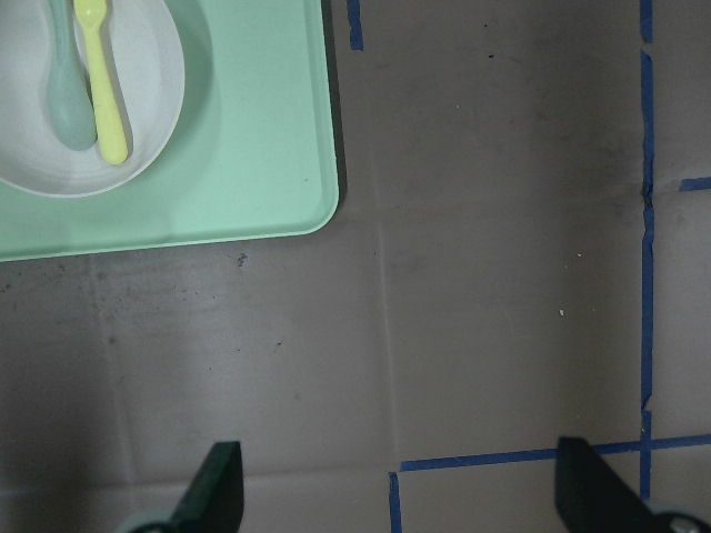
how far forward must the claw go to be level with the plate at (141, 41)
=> Still 0.28m.
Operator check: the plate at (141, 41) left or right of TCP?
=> The answer is left.
